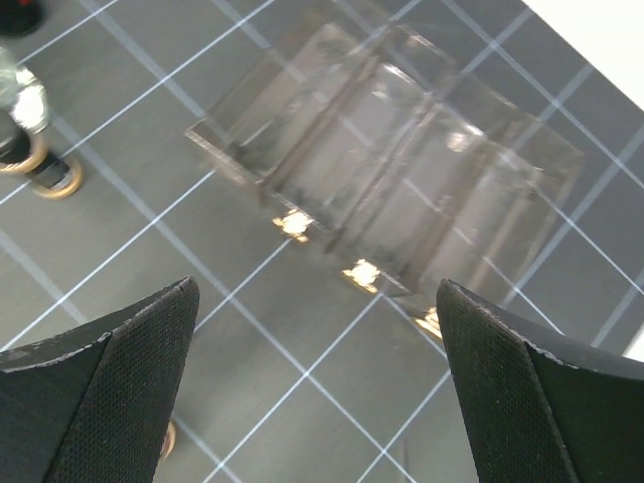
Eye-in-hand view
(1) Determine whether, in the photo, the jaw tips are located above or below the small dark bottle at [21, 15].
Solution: Below
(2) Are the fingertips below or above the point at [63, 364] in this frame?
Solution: Above
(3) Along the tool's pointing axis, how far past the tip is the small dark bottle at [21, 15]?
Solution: Approx. 33.3 centimeters
